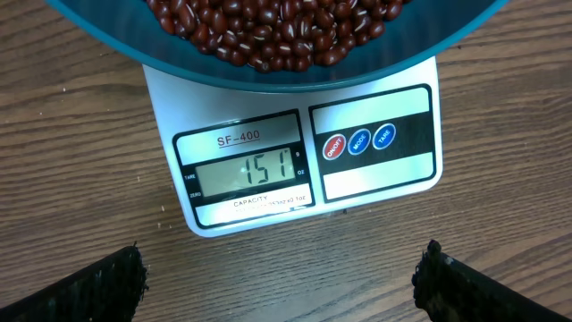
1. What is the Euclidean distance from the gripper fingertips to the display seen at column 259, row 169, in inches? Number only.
2.9
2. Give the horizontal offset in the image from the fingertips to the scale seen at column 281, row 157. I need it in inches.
left: 0.1
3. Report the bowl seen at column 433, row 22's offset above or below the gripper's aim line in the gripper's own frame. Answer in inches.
up: 2.8
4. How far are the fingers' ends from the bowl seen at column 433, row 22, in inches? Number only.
3.6
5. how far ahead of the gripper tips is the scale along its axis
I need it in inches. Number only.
2.9
